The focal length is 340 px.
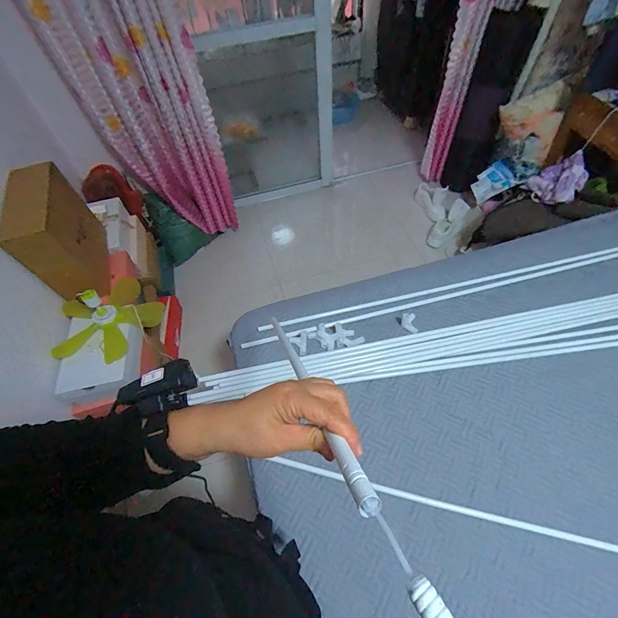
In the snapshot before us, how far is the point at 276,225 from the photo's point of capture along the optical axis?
87.06 inches

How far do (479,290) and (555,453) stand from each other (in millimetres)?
484

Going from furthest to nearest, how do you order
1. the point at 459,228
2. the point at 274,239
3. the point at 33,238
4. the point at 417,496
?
the point at 274,239, the point at 459,228, the point at 33,238, the point at 417,496

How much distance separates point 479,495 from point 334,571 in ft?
1.17

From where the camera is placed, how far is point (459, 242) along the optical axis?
1.95 meters

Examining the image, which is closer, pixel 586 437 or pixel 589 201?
pixel 586 437

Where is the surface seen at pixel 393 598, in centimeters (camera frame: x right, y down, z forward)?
(16.8, 57.2, 68.1)

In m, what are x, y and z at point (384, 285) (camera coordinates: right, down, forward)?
(0.246, -0.076, 1.118)

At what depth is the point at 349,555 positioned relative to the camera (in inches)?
28.62

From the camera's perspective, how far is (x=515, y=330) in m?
1.00

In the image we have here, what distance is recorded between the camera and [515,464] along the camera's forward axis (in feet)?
2.63

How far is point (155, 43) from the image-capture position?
1.32 m

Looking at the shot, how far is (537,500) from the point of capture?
2.492 feet

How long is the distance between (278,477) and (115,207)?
54.57 inches

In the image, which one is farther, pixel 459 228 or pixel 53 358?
pixel 459 228

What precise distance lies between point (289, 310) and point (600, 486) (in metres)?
0.87

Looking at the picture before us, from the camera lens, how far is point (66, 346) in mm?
1122

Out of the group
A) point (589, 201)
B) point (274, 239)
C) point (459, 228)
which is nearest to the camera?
point (589, 201)

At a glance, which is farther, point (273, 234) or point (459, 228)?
point (273, 234)

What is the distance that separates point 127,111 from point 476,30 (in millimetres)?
1638

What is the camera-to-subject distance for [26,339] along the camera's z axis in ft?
3.52

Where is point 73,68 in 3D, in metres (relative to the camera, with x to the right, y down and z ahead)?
(-0.919, -0.938, 1.343)

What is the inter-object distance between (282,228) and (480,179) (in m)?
1.21
